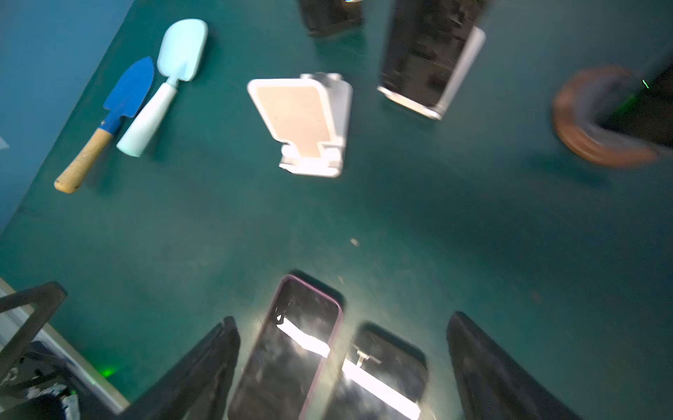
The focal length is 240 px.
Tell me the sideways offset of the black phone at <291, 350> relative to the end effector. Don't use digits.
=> Left: five centimetres
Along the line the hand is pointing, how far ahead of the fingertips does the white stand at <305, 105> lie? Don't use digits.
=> Sixteen centimetres
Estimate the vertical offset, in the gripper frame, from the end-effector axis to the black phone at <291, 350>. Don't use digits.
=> Down: fifteen centimetres
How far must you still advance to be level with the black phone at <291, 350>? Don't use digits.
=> Eight centimetres
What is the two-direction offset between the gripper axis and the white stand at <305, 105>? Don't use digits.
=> Left: three centimetres, then up: six centimetres
